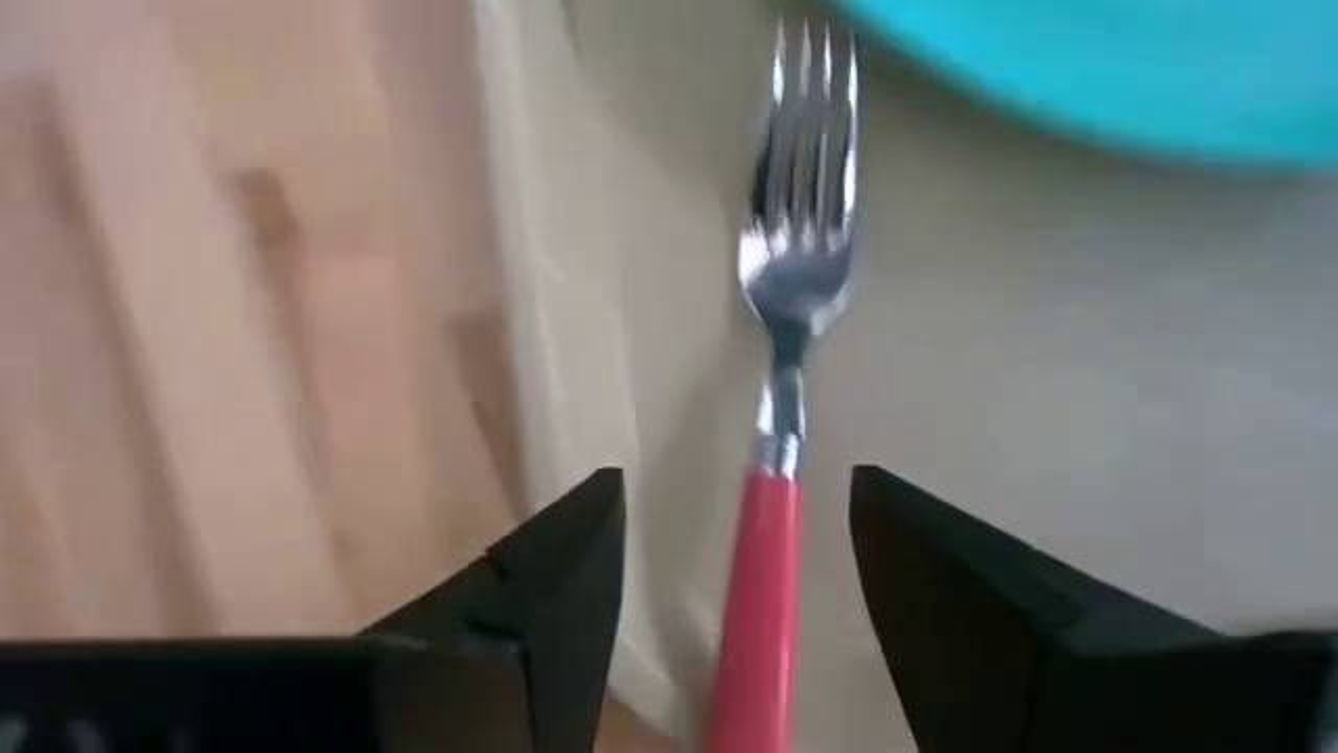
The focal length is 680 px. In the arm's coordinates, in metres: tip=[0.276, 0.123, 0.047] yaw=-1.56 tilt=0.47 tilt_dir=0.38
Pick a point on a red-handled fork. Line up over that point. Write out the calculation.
Red-handled fork: pixel (778, 482)
Going straight down, the gripper lands at: (767, 474)
Offset right in the picture ≈ 0.002 m
Offset up in the picture ≈ -0.002 m
Picture right, in the arm's axes = (cos(yaw), sin(yaw)) = (cos(-1.56), sin(-1.56)) = (0.011, -1.000)
Picture up, in the arm's axes = (-sin(yaw), cos(yaw)) = (1.000, 0.011)
Move = offset right × picture right + offset up × picture up = 0.002 × (0.011, -1.000) + (-0.002) × (1.000, 0.011) = (-0.002, -0.002) m
New position = tip + move = (0.276, 0.123) + (-0.002, -0.002) = (0.274, 0.121) m
Length of the move = √((-0.002)² + (-0.002)²) = 0.003 m
Lined up before moving (within 0.02 m)? 0.003 < 0.02, so yes
